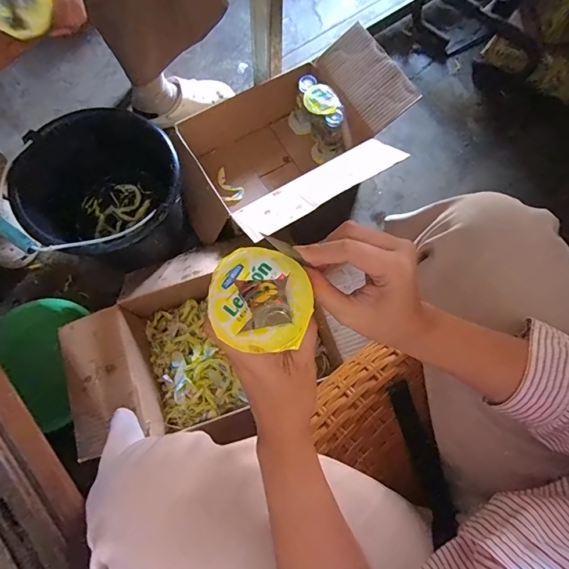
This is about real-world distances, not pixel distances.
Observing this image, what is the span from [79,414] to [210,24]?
72.8 centimetres

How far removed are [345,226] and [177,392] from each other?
1.750 ft

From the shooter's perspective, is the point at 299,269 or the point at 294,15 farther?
the point at 294,15

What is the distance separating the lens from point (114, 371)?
633 mm

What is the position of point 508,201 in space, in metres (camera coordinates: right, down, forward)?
(0.229, -0.085, 0.379)

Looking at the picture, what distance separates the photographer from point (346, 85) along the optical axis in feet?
2.526

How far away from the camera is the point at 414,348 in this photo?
0.287 metres

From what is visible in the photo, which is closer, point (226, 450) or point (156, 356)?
point (226, 450)

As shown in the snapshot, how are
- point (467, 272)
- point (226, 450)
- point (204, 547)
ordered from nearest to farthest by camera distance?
point (204, 547), point (226, 450), point (467, 272)

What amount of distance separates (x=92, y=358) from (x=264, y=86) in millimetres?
674

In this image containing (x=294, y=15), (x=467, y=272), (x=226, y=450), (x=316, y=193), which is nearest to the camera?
(x=226, y=450)

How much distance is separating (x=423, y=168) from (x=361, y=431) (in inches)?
26.22

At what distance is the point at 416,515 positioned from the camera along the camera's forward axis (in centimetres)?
37.9

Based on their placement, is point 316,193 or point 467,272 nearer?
point 467,272

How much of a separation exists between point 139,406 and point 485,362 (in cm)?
51.6

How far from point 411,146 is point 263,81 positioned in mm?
377

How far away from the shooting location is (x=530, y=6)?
882 millimetres

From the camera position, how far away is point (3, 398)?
51.3 cm

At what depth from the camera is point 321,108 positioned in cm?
77.9

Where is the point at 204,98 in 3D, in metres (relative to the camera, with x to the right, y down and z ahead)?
(-0.183, -0.424, 0.860)

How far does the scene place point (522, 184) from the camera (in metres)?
0.836

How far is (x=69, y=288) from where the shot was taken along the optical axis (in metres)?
0.794

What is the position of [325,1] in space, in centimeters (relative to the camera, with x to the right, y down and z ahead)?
(11.2, -77.3, 101.7)
